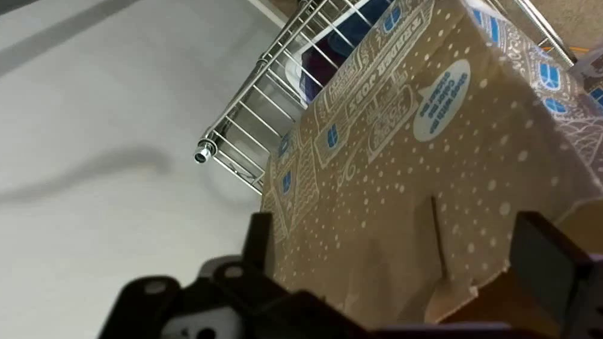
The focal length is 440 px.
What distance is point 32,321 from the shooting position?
1.557ft

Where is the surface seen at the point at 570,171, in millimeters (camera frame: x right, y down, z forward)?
(107, 1, 174)

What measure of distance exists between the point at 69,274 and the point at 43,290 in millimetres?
34

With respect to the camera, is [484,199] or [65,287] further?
[65,287]

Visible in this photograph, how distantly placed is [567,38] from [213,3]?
109.1 centimetres

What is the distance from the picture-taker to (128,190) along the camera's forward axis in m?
0.66

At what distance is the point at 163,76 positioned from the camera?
88.4 cm

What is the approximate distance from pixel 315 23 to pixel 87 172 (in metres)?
0.41

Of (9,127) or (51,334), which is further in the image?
(9,127)

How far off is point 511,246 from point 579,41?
1524mm

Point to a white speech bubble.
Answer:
(440,100)

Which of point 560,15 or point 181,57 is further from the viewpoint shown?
point 560,15

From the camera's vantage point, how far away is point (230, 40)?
1.17m

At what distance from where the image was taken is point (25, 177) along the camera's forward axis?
0.57 m

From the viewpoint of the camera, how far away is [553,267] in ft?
0.43

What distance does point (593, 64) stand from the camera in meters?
0.44

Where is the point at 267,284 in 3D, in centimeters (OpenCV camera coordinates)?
(-0.9, 2.9, 10.9)

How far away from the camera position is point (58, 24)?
0.78 meters
